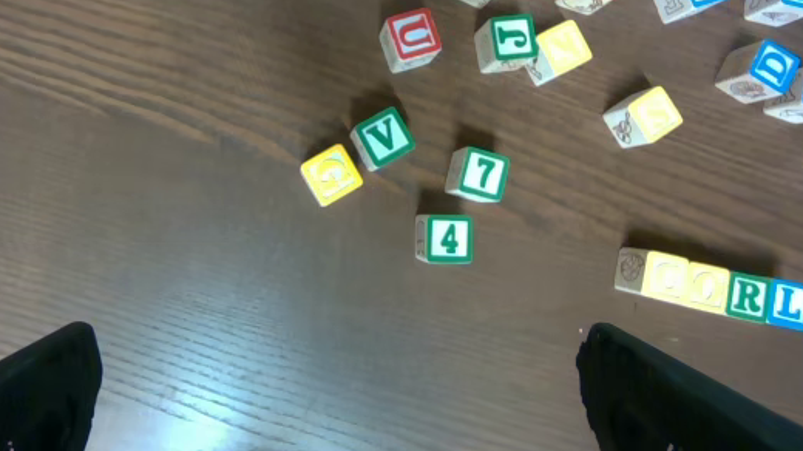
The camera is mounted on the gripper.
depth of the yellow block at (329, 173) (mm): 316
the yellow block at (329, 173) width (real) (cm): 3.1
